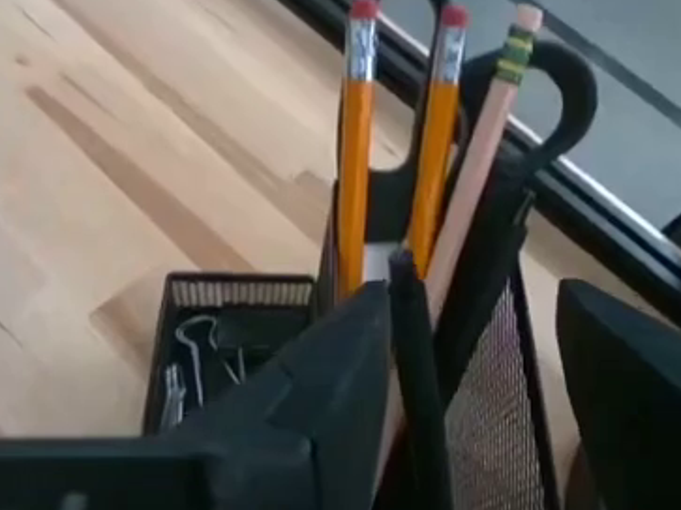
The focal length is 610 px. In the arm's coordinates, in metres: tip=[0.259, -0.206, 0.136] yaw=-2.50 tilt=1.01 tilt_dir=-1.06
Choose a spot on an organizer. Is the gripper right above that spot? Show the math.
Organizer: pixel (229, 291)
Where the gripper would land: (373, 474)
Error right in the picture ≈ -0.061 m
Error up in the picture ≈ 0.058 m
Picture right, in the arm's axes = (cos(yaw), sin(yaw)) = (cos(-2.50), sin(-2.50)) = (-0.801, -0.598)
Picture up, in the arm's axes = (-sin(yaw), cos(yaw)) = (0.598, -0.801)
Move = error right × picture right + error up × picture up = -0.061 × (-0.801, -0.598) + 0.058 × (0.598, -0.801) = (0.084, -0.010) m
Goal = tip + move = (0.259, -0.206) + (0.084, -0.010) = (0.343, -0.216) m
Length of the move = √(0.084² + (-0.010)²) = 0.085 m
Lined up (within 0.02 m)? 0.085 ≥ 0.02, so no
